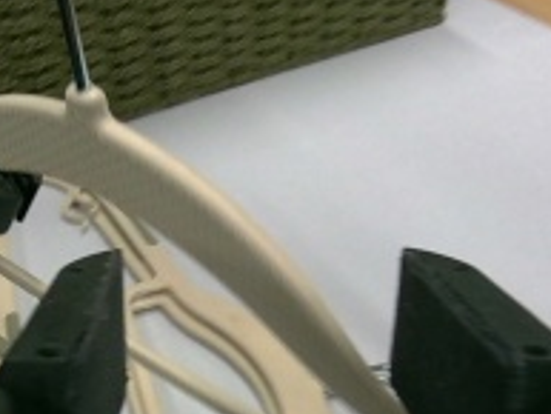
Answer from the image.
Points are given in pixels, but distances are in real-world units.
1. Say how far the point at [4, 384] is from the point at [483, 167].
The distance is about 34.6 cm.
2. what is distance between the point at [41, 87] and the point at [492, 204]
Best guess: 26.3 cm.
3. Please give distance of the point at [386, 209] from the point at [12, 204].
Looks like 23.3 cm.
4. Estimate how far from the lens the point at [344, 32] is.
Somewhere near 46.0 cm.
